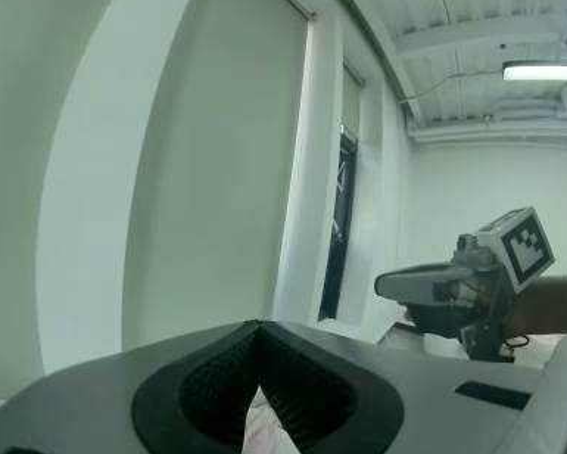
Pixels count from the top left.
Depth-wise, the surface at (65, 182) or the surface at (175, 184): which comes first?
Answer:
the surface at (65, 182)
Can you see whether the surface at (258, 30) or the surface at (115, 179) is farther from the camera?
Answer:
the surface at (258, 30)
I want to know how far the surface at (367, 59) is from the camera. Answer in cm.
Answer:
146.2 cm
